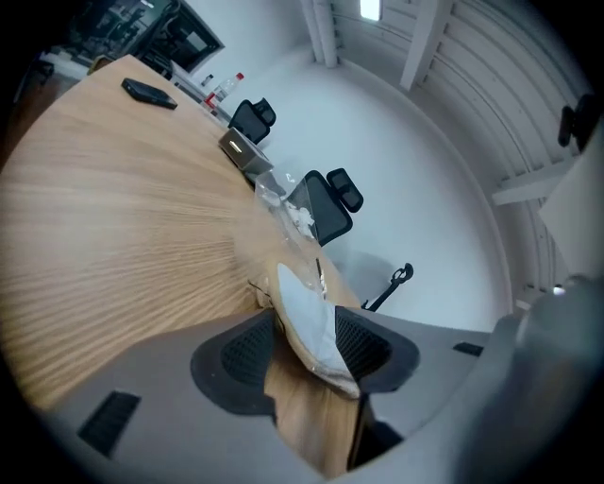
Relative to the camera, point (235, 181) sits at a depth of 295 millimetres.
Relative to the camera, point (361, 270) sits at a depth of 1438 millimetres.
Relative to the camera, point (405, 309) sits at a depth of 1356 millimetres.
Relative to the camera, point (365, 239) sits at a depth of 1413 millimetres.
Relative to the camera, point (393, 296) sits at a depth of 1380 millimetres.
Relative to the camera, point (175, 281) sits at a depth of 82 millimetres.
